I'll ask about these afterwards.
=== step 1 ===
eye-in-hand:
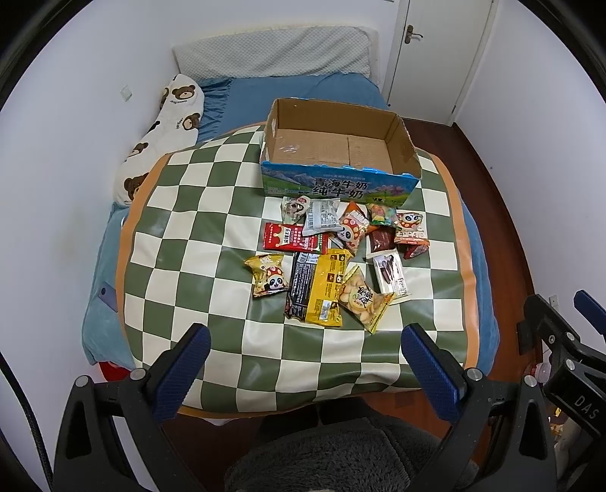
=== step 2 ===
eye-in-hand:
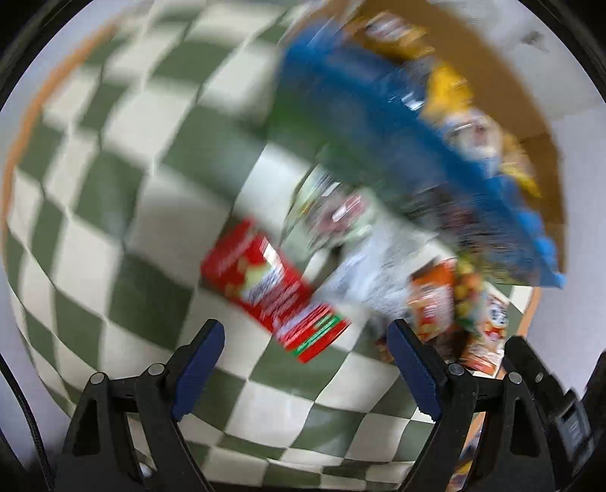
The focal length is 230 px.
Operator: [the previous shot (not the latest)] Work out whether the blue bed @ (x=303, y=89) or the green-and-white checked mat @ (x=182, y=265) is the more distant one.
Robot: blue bed
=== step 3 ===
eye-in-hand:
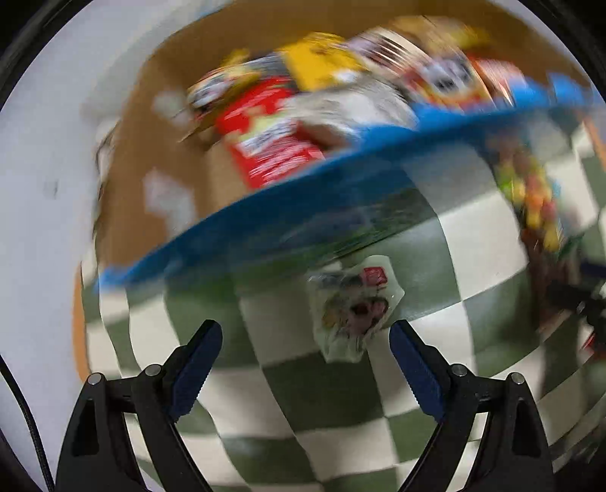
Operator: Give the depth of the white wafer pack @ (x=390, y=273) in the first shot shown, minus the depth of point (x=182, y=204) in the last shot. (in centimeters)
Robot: 30.9
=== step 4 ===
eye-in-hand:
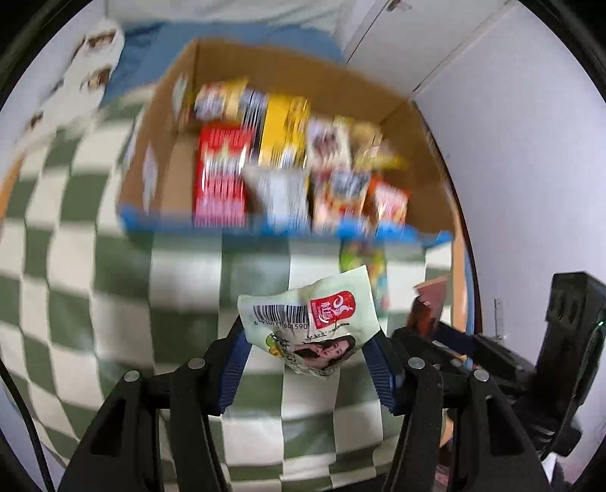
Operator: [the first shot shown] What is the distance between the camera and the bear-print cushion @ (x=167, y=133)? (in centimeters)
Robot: 104.4
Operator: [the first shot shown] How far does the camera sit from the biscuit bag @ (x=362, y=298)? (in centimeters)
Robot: 42.2
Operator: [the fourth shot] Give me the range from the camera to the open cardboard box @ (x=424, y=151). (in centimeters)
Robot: 28.2
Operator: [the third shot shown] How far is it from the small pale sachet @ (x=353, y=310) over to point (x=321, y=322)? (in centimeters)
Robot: 2.4
